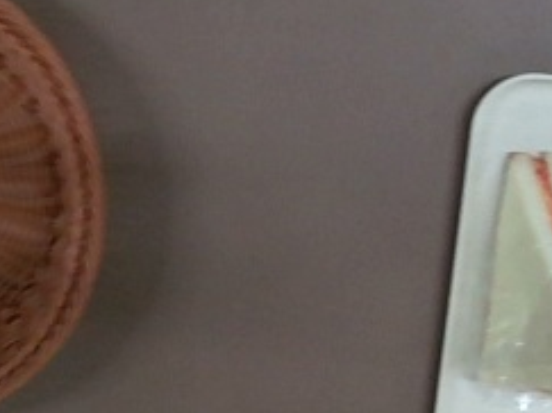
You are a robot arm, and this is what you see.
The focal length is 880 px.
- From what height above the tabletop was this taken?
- 534 mm
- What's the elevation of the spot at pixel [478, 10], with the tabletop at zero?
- 0 mm
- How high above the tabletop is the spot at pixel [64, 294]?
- 58 mm
